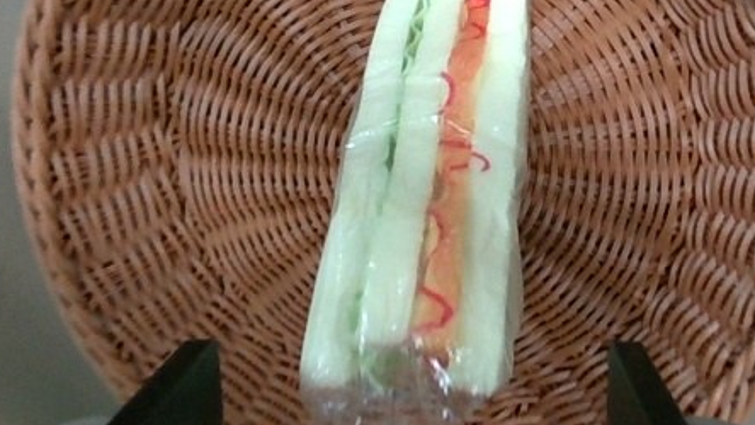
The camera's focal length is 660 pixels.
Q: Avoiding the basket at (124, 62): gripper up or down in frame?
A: Down
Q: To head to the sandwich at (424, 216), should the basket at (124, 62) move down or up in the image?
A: Down
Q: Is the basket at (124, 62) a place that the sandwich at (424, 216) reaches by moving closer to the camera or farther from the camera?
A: Farther
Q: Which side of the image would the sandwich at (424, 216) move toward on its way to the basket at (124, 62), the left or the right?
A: Left
